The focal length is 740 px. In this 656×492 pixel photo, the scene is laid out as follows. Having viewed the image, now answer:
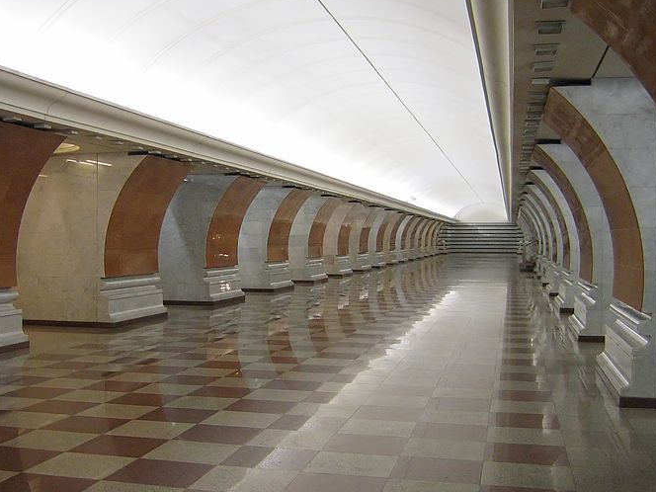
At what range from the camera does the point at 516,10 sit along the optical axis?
231 inches

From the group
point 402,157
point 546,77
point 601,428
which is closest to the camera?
point 601,428

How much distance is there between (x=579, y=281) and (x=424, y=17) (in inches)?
272

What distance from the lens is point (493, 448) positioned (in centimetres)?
613

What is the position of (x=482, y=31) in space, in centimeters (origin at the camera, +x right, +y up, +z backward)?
(136, 189, -656)

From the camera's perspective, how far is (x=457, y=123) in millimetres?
19470

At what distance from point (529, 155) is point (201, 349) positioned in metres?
7.99

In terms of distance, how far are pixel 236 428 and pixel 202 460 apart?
97cm

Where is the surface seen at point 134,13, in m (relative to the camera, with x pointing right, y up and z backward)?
(-2.71, 3.26, -10.28)

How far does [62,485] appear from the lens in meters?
5.18

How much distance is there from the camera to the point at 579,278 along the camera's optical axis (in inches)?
615

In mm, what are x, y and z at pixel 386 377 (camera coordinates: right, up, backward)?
(713, -1605, -9097)

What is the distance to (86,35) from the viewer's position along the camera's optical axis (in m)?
10.2

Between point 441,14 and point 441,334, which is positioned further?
point 441,334

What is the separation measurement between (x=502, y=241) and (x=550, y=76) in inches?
2451

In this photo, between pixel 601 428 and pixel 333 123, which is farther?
pixel 333 123

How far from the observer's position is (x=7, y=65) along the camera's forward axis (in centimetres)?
963

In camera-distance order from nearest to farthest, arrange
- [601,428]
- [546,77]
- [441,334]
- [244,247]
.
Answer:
[601,428] → [546,77] → [441,334] → [244,247]

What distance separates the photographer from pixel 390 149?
25239 millimetres

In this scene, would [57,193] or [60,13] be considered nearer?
[60,13]

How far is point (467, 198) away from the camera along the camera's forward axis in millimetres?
55159

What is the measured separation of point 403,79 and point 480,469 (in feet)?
36.0

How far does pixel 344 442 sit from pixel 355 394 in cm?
187
